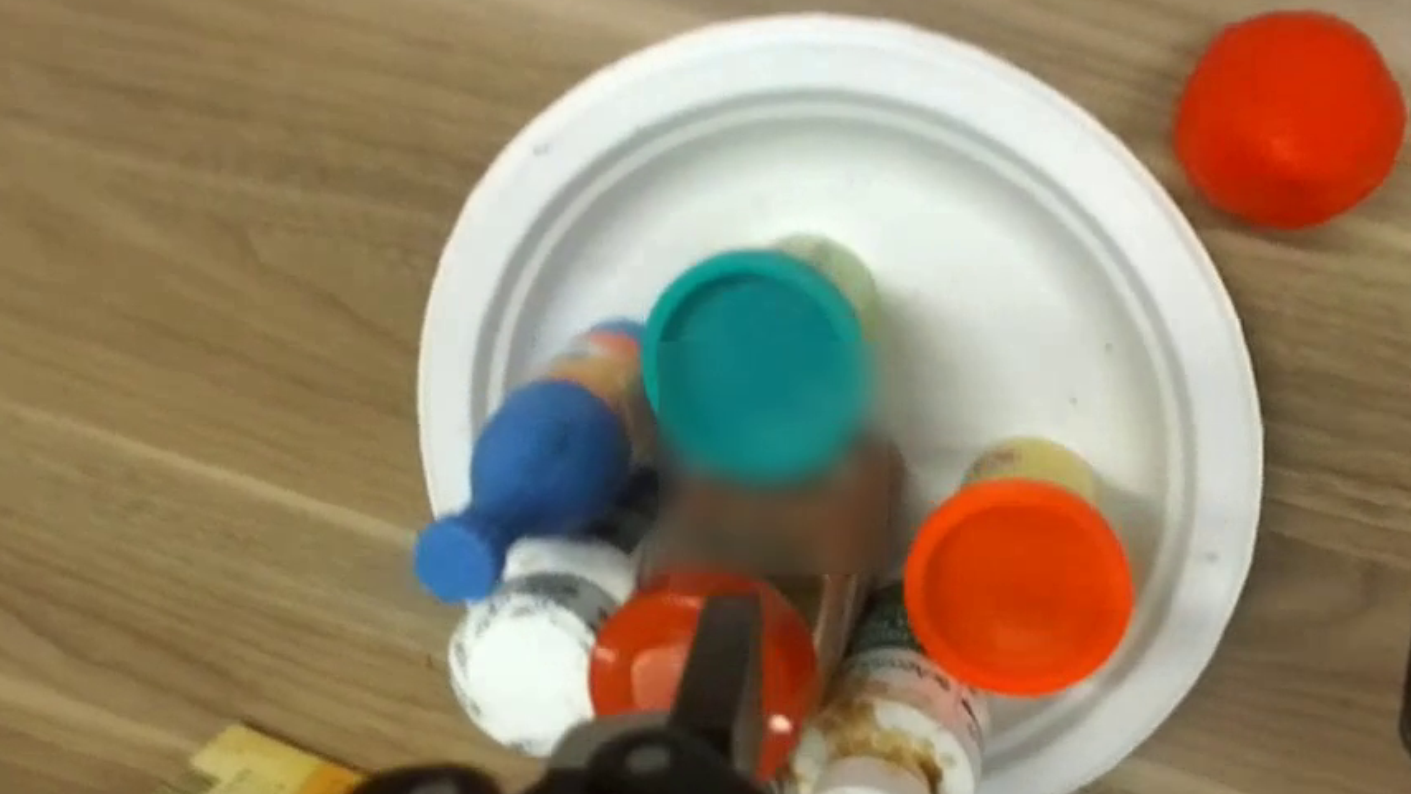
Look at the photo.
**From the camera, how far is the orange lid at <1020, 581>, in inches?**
approx. 10.6 in

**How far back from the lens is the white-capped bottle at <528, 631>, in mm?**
approx. 264 mm

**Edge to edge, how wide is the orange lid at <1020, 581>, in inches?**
approx. 2.0 in

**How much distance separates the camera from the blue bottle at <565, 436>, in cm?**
approx. 26.2 cm

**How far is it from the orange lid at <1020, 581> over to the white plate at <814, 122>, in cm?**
approx. 11.9 cm

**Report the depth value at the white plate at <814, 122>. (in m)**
approx. 0.288 m

